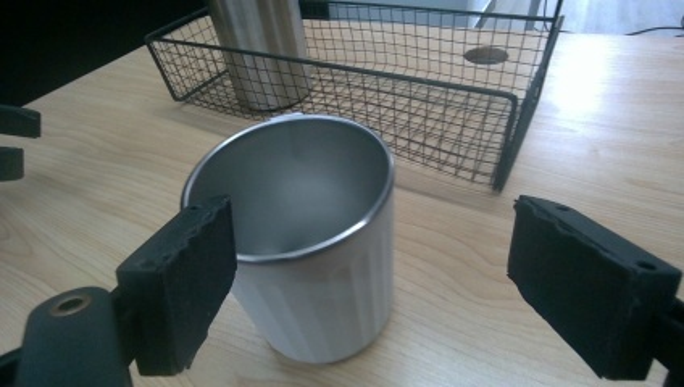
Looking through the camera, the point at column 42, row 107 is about 47.3cm away.
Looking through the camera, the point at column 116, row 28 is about 88.6cm away.
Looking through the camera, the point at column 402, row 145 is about 31.1cm away.
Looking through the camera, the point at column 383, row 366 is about 18.1cm away.
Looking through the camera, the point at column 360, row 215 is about 19.5cm away.
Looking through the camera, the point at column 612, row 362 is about 6.3cm away.
